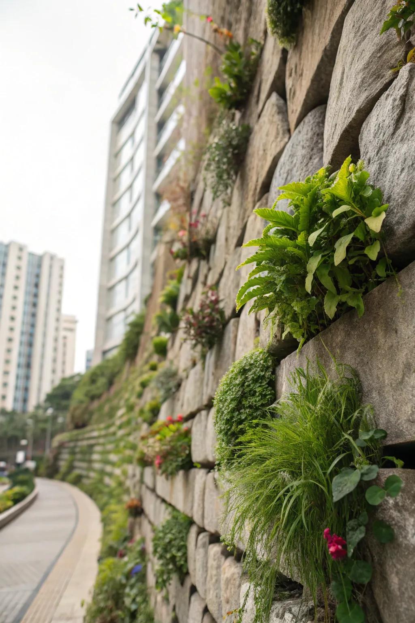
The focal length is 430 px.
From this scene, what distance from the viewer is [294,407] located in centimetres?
170

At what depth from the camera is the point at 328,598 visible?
147cm

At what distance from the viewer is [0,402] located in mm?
73062

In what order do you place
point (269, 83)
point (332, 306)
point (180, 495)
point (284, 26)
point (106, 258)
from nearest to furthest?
point (332, 306), point (284, 26), point (269, 83), point (180, 495), point (106, 258)

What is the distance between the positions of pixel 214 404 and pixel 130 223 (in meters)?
29.2

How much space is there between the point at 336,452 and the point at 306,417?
16 centimetres

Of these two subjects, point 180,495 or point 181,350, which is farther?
point 181,350

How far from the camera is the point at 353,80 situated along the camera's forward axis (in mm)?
1776

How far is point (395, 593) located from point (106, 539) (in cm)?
782

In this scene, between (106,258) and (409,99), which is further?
(106,258)

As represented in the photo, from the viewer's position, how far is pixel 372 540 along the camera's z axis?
124 cm

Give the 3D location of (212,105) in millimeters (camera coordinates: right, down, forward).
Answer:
(62, -2542, 5301)

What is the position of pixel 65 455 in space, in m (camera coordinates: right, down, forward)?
(-7.33, 7.39, 22.11)

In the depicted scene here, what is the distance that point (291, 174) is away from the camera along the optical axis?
240cm

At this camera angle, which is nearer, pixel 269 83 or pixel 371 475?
pixel 371 475

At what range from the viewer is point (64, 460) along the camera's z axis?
2208 centimetres

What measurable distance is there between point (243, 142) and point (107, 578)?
17.5 feet

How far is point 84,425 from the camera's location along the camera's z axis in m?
21.2

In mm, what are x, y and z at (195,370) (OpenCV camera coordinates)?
(-119, 605, 4410)

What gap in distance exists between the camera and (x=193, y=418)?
4324mm

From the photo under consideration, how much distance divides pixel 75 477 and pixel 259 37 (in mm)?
19353

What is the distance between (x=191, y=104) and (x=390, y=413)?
19.8ft

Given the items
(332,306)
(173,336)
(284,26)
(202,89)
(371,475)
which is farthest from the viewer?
(173,336)
